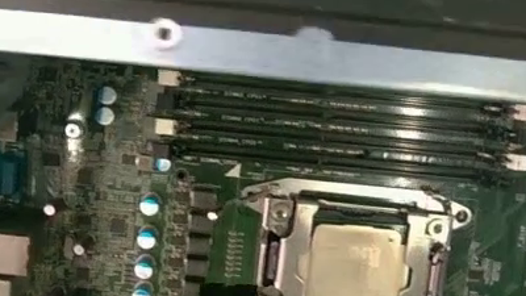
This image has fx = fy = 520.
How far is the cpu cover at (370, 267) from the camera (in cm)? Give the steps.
Real size: about 8.1 cm
Edge pixels: (258, 258), (443, 273)
Size in pixels = sqrt((443 - 258)^2 + (273 - 258)^2) = 186 px
Distance from the camera = focal length * real size / size in pixels = 520 * 8.1 / 186 = 22.6 cm
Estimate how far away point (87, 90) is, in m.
0.23
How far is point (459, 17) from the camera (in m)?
0.08
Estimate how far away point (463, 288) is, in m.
0.23
